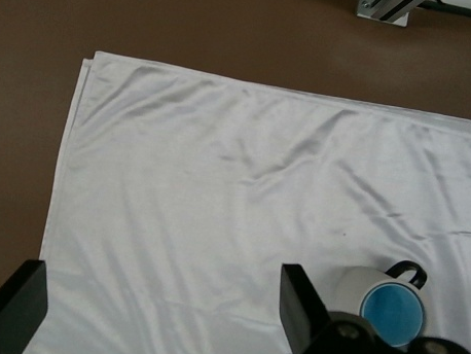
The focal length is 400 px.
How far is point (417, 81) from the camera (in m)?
0.616
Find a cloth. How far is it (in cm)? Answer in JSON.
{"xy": [198, 182], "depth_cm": 60.0}
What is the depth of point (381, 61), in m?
0.619
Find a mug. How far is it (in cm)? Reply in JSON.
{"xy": [390, 302], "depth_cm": 52.3}
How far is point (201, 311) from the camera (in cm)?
58.0
